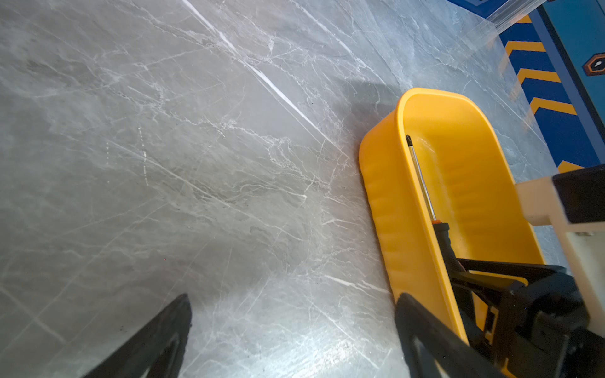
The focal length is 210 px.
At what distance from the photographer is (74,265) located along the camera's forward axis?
0.121m

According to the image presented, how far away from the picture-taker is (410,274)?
175 mm

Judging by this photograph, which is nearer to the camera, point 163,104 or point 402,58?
point 163,104

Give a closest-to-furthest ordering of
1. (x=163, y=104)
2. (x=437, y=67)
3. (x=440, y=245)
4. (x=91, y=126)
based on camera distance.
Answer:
(x=91, y=126)
(x=163, y=104)
(x=440, y=245)
(x=437, y=67)

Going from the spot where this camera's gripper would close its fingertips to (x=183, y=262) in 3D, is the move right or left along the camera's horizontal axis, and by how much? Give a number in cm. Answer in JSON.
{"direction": "left", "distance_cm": 7.5}

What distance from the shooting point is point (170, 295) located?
0.135m

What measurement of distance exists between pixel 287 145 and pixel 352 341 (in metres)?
0.170

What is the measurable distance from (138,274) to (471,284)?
24.9 cm

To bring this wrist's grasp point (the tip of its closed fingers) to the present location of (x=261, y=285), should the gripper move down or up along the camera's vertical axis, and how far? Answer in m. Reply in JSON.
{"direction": "down", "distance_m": 0.019}

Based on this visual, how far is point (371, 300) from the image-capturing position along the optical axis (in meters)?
0.197

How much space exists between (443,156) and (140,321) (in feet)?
1.138

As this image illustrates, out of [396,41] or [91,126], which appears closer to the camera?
[91,126]

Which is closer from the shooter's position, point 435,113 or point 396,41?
point 435,113

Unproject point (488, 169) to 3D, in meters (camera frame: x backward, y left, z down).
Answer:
(-0.245, -0.223, -0.018)

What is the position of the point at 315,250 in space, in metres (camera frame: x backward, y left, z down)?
(-0.185, -0.016, 0.053)

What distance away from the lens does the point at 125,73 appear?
0.516 ft

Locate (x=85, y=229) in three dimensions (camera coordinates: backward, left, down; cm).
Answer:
(-12.6, 12.6, 2.4)

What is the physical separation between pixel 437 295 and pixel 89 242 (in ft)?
0.760

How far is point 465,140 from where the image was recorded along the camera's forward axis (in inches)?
10.15

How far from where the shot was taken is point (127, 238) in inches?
5.25

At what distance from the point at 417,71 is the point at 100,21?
1.275 feet

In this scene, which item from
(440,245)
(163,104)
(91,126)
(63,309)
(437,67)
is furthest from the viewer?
(437,67)

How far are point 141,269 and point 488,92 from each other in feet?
2.036

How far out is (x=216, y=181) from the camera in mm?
165

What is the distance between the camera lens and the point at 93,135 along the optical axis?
0.140 meters

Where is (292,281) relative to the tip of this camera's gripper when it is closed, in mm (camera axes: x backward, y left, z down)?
(-76, 3, 21)

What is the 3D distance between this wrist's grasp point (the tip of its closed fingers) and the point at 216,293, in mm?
78
